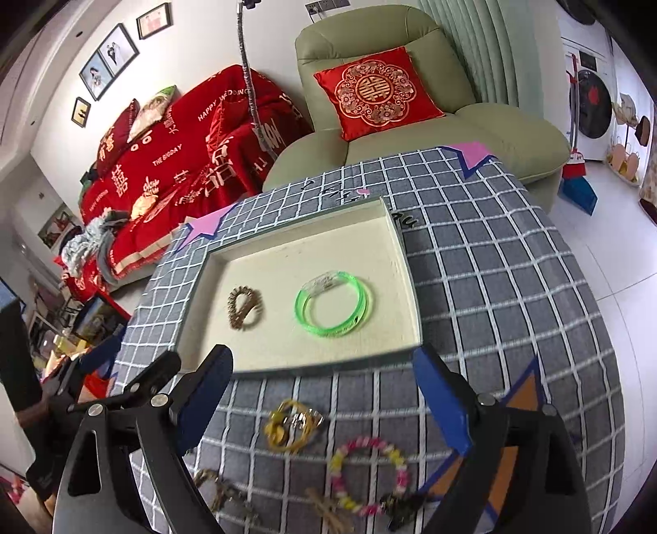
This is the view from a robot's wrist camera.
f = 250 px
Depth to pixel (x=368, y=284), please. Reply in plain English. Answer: The estimated depth of pixel (x=368, y=284) from the camera is 27.5 cm.
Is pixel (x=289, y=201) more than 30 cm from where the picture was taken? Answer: Yes.
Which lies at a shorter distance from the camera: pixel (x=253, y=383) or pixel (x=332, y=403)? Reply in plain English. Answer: Of pixel (x=253, y=383) and pixel (x=332, y=403), the shallower in depth is pixel (x=332, y=403).
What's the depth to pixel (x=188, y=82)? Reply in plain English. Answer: Pixel (x=188, y=82) lies at roughly 118.2 cm from the camera.
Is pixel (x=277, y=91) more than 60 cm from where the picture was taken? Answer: Yes.
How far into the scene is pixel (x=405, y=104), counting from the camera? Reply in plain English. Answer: The camera is separated from pixel (x=405, y=104) by 72.4 cm.
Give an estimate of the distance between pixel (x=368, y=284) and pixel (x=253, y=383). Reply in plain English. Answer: A straight line from pixel (x=368, y=284) to pixel (x=253, y=383) would be 16.6 cm long.
